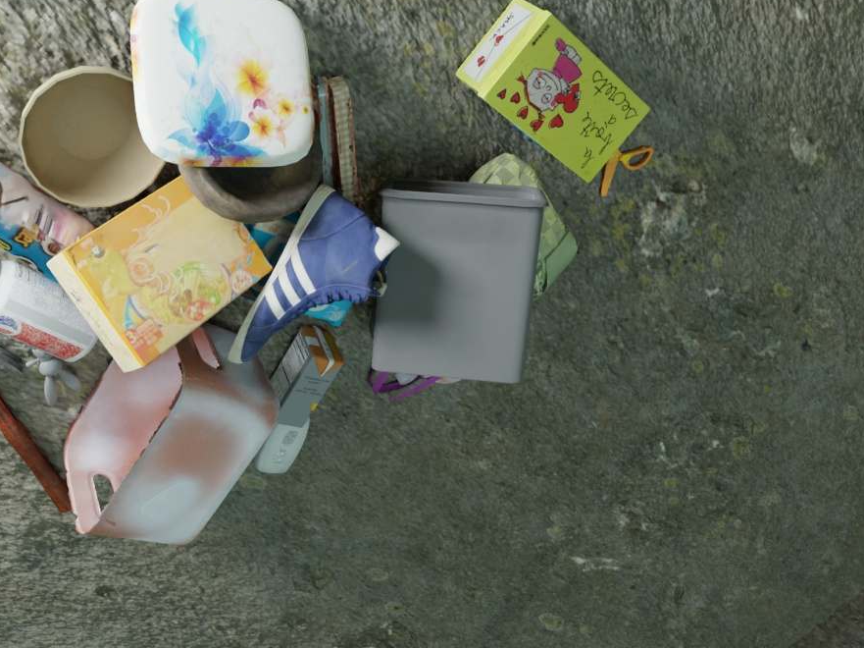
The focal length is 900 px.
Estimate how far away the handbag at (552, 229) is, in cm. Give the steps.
Edges: (492, 158), (559, 275)
Real size across the line of sight ≈ 17.4 cm
Size in the image = √((559 - 492)² + (275 - 158)²) = 135 px
Distance = focal length × real size / size in the image = 900 × 17.4 / 135 = 116.0 cm
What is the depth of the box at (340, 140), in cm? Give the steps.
Edges: (337, 76), (347, 199)
Real size across the line of sight ≈ 14.5 cm
Size in the image = √((347 - 337)² + (199 - 76)²) = 123 px
Distance = focal length × real size / size in the image = 900 × 14.5 / 123 = 106.1 cm
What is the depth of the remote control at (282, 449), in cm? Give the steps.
Edges: (308, 418), (274, 474)
Real size across the line of sight ≈ 9.4 cm
Size in the image = √((308 - 274)² + (474 - 418)²) = 66 px
Distance = focal length × real size / size in the image = 900 × 9.4 / 66 = 128.2 cm
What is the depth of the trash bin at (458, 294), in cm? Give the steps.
Edges: (458, 181), (458, 380)
Real size across the line of sight ≈ 23.7 cm
Size in the image = 380 - 181 = 199 px
Distance = focal length × real size / size in the image = 900 × 23.7 / 199 = 107.2 cm
